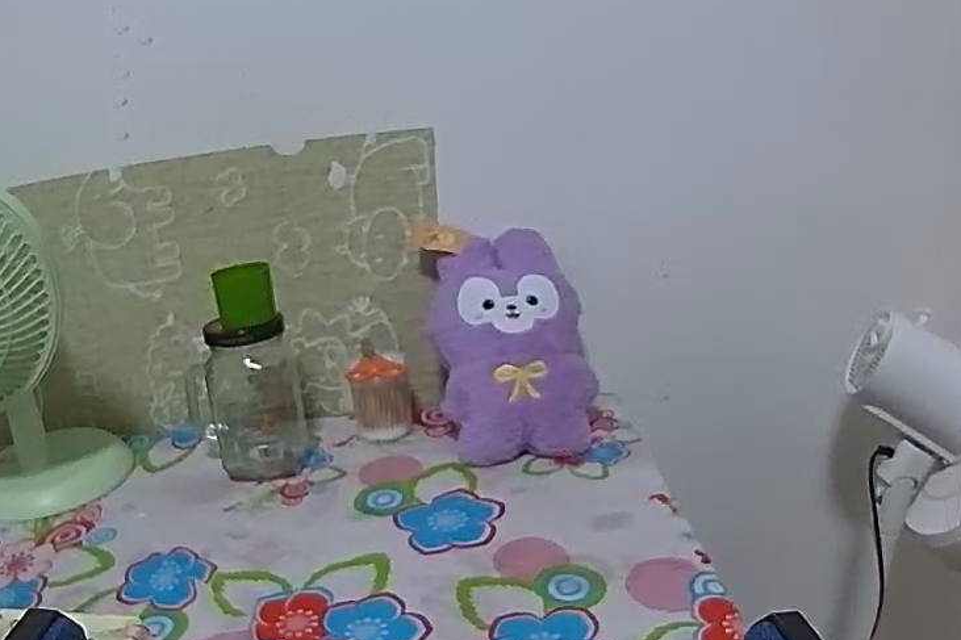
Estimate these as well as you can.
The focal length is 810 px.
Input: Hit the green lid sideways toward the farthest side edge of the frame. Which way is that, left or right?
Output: right
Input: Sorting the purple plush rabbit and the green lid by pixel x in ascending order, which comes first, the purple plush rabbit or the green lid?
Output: the green lid
